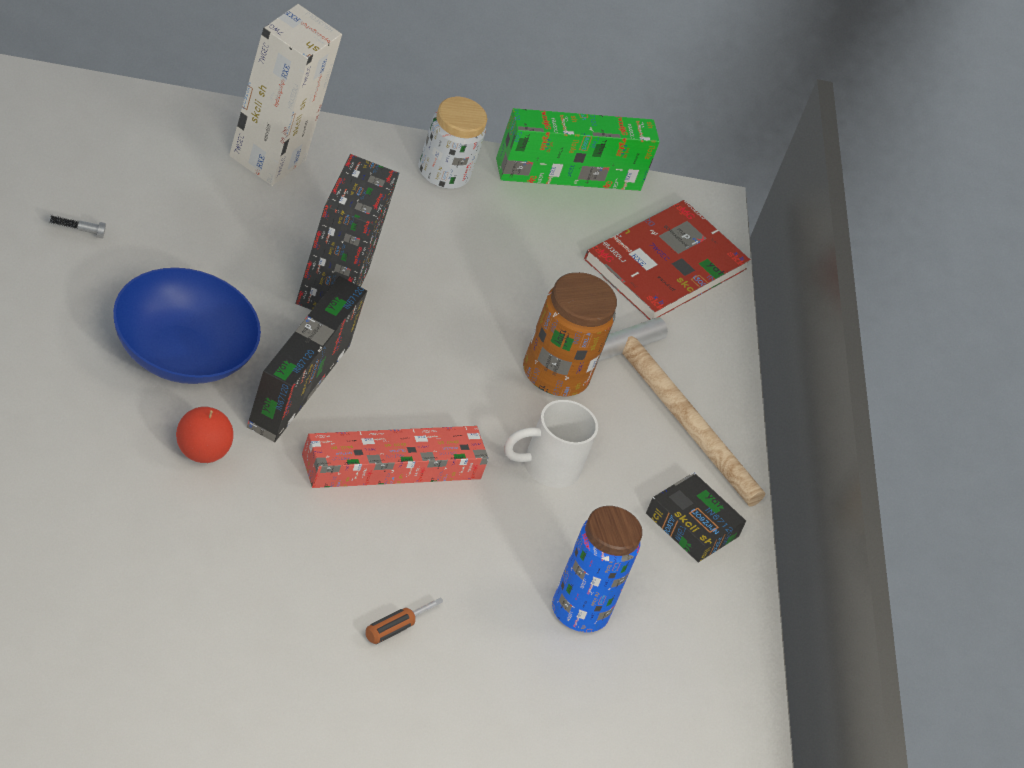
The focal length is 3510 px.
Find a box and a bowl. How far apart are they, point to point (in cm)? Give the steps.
Box: at (394, 456), depth: about 390.6 cm
Bowl: at (186, 325), depth: about 400.8 cm
Gap in the image plane: about 28.3 cm
Depth gap = 400.8 - 390.6 = 10.2 cm
Distance = sqrt(gap in the image plane^2 + depth gap^2) = sqrt(28.3^2 + 10.2^2) = 30.1 cm
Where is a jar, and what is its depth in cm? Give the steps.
Pixel: (597, 569)
Edge pixels: (570, 557), (625, 580)
Apparent span = sqrt((625 - 570)^2 + (580 - 557)^2) = 60 px
True span: about 6.5 cm
Distance = focal length * true span / apparent span = 3510 * 6.5 / 60 = 380.2 cm
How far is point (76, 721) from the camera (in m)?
3.599
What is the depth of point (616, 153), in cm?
430.7
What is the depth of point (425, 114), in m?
5.775
